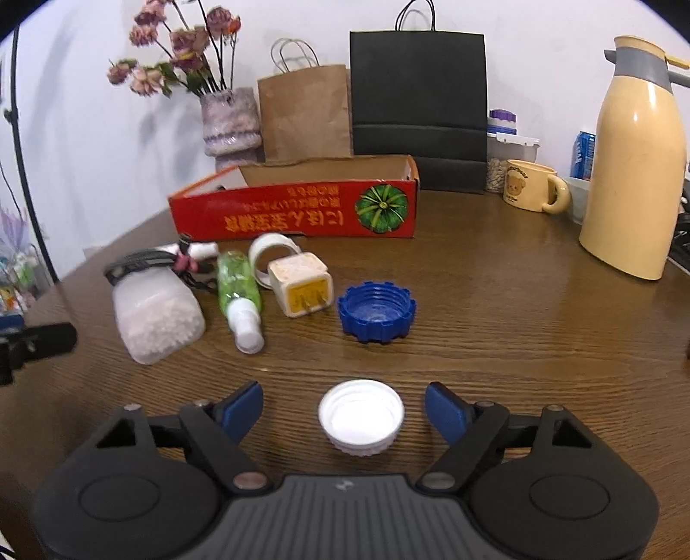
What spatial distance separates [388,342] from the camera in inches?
8.63

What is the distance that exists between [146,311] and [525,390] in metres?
0.263

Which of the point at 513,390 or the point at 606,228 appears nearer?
the point at 513,390

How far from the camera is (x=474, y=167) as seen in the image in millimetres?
525

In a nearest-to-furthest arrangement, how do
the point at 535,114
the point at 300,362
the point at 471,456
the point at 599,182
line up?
the point at 471,456, the point at 300,362, the point at 599,182, the point at 535,114

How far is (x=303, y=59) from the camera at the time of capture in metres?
0.553

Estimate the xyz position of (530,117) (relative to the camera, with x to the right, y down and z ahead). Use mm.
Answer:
(406, -428, 528)

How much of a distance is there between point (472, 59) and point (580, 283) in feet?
1.459

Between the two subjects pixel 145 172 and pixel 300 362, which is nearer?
pixel 300 362

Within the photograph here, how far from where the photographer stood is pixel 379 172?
0.532 meters

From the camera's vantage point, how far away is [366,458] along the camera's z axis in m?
0.148

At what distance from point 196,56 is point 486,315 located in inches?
25.91

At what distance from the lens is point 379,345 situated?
0.218 metres

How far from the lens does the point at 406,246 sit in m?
0.351

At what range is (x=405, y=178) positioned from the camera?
51.6 cm

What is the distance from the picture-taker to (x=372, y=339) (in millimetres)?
222

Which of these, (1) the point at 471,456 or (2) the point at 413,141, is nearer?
(1) the point at 471,456

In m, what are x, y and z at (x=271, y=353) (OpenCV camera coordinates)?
(-0.052, 0.029, 0.217)

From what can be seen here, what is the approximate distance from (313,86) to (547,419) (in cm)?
69.3

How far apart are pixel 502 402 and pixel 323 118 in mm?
622

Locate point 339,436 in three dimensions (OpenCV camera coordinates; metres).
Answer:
(-0.003, 0.060, 0.144)

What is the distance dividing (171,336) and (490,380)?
22.5 cm

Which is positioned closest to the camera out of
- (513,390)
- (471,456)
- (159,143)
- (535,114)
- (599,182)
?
(471,456)
